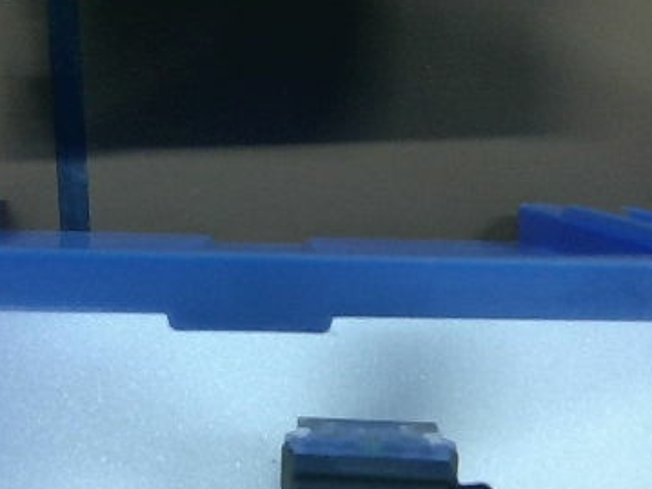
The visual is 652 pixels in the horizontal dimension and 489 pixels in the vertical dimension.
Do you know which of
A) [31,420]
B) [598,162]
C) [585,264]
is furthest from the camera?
[598,162]

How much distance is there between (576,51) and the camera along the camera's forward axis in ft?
0.950

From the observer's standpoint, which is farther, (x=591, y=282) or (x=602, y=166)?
(x=602, y=166)

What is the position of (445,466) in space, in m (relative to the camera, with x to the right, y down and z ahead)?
(0.023, 0.042, 0.162)

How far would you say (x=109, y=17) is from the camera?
279 mm

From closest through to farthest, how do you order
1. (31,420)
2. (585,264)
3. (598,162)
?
(585,264), (31,420), (598,162)

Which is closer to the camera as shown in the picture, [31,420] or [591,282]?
[591,282]

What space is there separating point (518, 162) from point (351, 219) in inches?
2.39

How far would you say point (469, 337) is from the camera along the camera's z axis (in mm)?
280

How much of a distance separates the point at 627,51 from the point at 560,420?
12.7 centimetres

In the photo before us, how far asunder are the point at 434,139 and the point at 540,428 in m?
0.103

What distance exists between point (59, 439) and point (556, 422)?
0.537 feet

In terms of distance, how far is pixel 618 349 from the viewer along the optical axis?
28.2 cm

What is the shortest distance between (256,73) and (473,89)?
74 millimetres

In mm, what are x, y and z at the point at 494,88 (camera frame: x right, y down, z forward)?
(58, -53, 289)

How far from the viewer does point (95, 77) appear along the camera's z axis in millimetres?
281

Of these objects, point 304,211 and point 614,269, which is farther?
point 304,211

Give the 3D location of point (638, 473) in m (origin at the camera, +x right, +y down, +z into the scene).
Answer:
(0.104, 0.076, 0.286)

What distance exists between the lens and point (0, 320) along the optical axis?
269 mm

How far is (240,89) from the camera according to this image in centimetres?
28.4

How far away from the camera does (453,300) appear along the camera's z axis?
15.7 cm

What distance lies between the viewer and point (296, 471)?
16.3 centimetres

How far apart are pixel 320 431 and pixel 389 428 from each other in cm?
1.5
